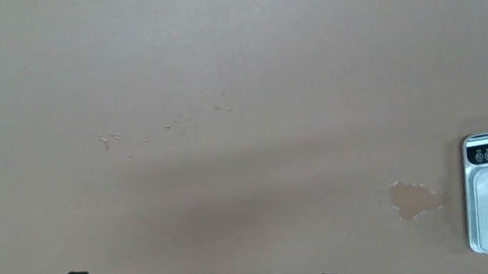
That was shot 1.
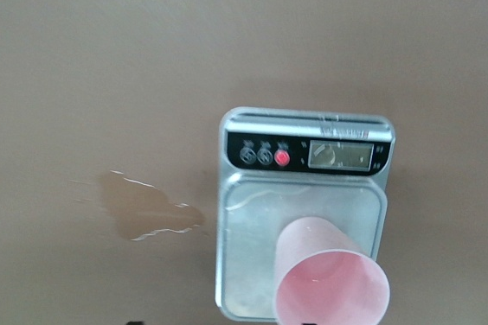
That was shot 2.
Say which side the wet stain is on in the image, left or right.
Left.

